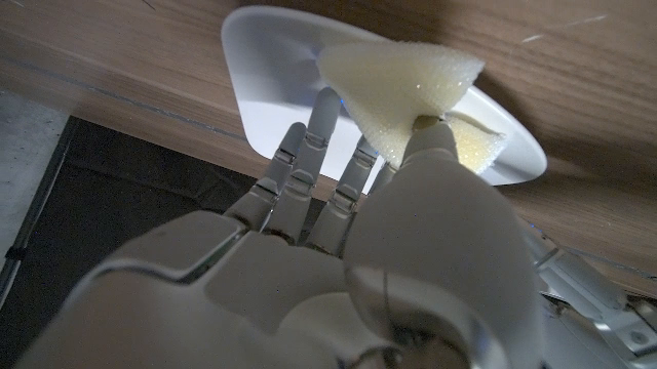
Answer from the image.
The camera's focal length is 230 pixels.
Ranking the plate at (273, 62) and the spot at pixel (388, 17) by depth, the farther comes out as the plate at (273, 62).
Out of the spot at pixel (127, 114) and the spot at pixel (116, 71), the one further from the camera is the spot at pixel (127, 114).
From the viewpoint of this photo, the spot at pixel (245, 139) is 11.3 in away.
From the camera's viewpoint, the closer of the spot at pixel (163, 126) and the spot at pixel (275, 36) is the spot at pixel (275, 36).
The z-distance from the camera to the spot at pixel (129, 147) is 24.0 in.
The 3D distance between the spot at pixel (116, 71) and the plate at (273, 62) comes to 8.0 in.
